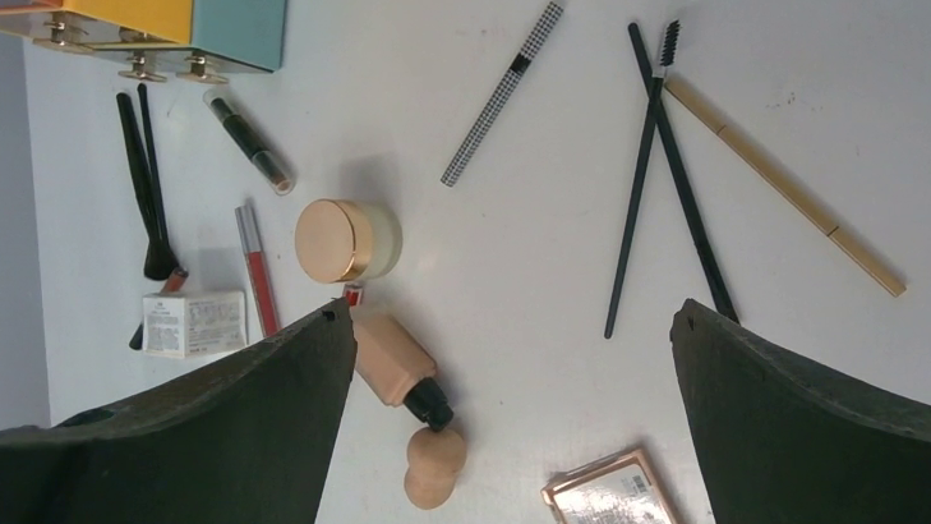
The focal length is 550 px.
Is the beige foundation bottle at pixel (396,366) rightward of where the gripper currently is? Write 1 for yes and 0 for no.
0
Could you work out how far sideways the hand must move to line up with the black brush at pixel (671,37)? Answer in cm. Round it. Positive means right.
8
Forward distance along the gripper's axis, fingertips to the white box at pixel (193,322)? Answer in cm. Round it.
14
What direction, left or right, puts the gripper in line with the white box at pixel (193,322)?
left
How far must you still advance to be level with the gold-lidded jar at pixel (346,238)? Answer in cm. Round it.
14
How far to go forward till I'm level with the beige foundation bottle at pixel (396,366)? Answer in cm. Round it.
8
